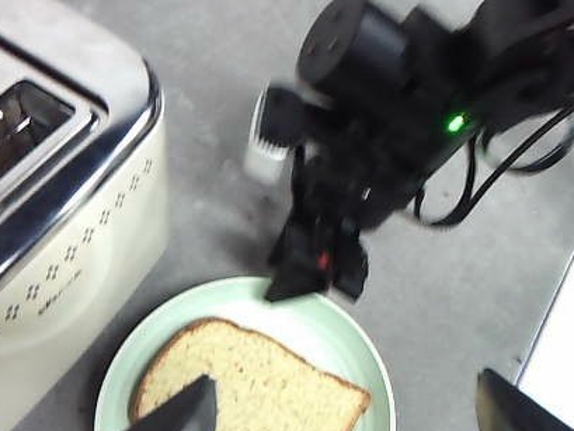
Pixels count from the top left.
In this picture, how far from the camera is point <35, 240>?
That's 12 inches.
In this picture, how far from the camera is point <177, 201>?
That's 21 inches.
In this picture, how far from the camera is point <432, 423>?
That's 19 inches.
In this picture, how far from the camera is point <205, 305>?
That's 19 inches.
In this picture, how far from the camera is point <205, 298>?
That's 19 inches.
